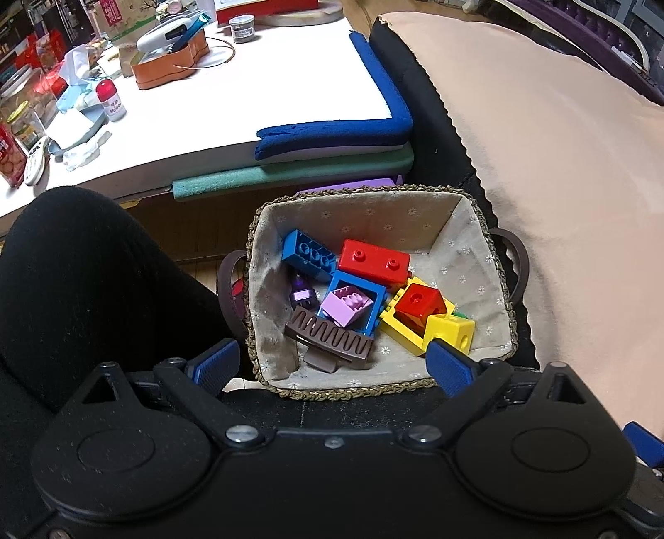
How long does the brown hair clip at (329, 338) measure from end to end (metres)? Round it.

~0.08 m

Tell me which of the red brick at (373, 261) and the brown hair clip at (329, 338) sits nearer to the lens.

the brown hair clip

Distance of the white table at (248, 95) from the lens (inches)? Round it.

~16 in

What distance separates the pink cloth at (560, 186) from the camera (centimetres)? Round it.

~25 cm

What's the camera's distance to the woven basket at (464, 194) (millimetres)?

~293 mm

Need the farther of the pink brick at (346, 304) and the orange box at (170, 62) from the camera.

the orange box

